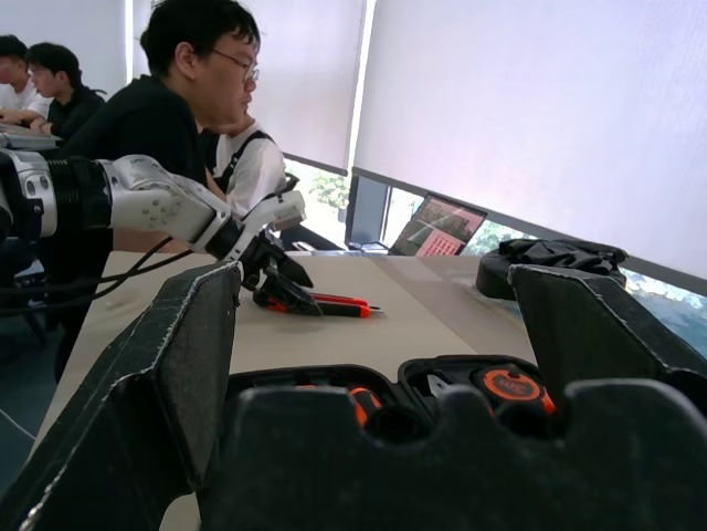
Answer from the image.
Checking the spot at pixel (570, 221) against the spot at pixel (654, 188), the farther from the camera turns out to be the spot at pixel (570, 221).
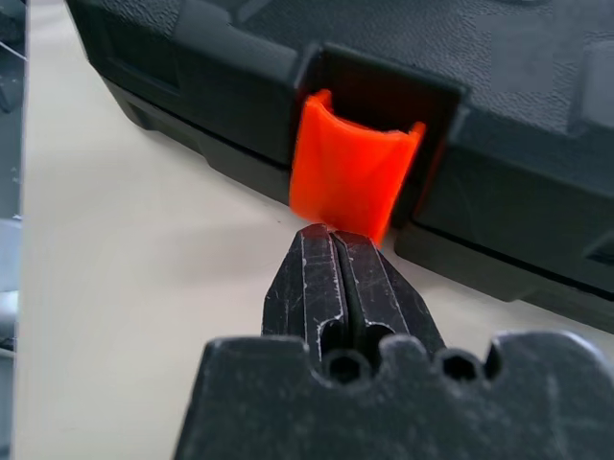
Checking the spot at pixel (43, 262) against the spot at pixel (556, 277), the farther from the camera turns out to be the spot at pixel (43, 262).
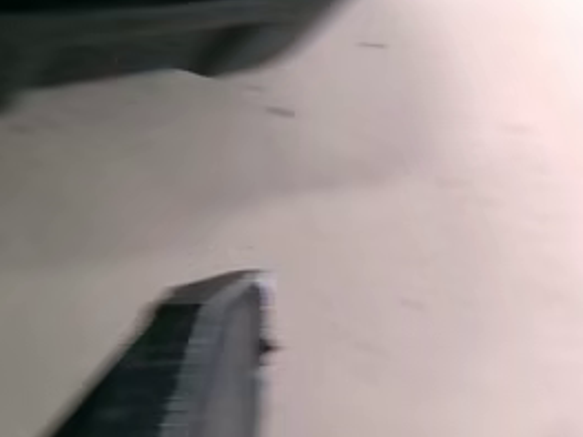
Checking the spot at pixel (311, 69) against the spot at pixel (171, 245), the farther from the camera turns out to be the spot at pixel (311, 69).
